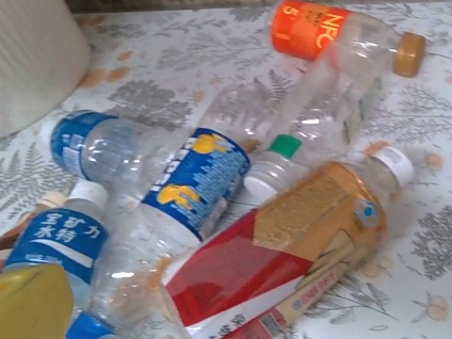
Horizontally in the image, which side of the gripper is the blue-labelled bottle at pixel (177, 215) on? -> left
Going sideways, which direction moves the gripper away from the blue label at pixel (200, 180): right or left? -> right
